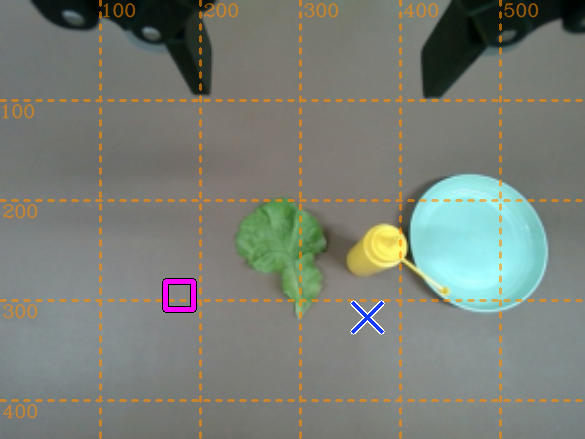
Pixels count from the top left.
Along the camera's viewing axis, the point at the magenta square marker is fifty-one centimetres out.
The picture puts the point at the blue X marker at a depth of fifty-one centimetres.
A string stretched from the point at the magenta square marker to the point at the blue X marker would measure twenty-seven centimetres.
